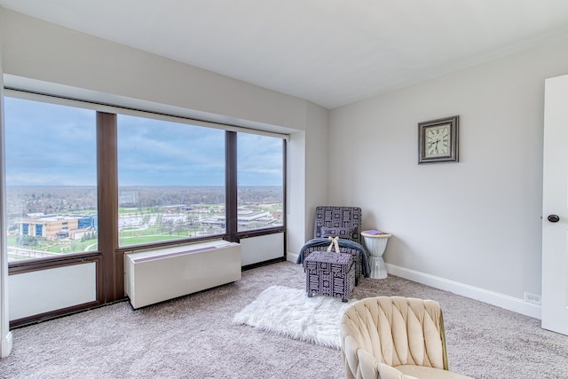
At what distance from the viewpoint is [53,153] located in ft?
8.14

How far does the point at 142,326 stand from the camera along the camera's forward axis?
7.48 ft

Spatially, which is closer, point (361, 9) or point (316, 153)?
point (361, 9)

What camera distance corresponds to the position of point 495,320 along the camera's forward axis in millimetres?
2338

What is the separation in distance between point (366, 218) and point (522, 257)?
1.74m

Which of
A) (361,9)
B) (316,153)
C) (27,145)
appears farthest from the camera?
(316,153)

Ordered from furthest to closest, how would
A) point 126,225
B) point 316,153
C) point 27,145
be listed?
point 316,153 > point 126,225 > point 27,145

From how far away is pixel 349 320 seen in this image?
1.01 metres

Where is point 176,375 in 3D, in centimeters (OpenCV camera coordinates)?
(-71, 122, 169)

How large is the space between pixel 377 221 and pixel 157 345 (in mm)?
3001

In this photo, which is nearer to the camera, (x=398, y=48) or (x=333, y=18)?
(x=333, y=18)

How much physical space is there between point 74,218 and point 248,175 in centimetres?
212

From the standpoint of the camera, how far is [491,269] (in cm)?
268

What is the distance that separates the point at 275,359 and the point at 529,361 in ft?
5.83

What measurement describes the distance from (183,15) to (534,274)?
3844 mm

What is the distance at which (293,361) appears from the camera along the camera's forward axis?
1.82 metres

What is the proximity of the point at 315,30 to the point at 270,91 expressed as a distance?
1466 mm

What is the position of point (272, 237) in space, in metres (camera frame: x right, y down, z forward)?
(-0.19, 0.77, 4.13)

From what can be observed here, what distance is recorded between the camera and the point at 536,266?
2412 mm

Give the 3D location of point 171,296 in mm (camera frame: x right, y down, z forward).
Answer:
(-1183, 1131, 2715)

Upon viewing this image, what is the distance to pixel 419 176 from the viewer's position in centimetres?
325

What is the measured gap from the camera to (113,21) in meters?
2.11

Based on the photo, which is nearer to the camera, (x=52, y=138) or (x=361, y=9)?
(x=361, y=9)
